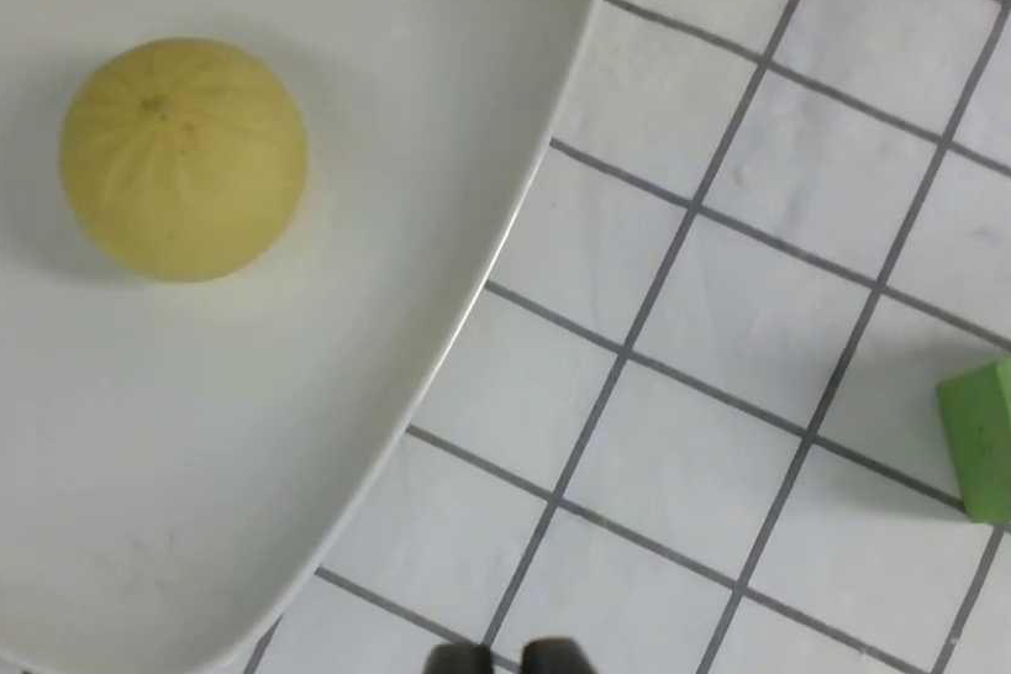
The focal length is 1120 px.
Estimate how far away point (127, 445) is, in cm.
26.6
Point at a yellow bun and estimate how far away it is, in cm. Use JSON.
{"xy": [187, 153], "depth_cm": 23.4}
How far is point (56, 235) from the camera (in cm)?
27.3
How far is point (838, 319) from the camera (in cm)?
27.0
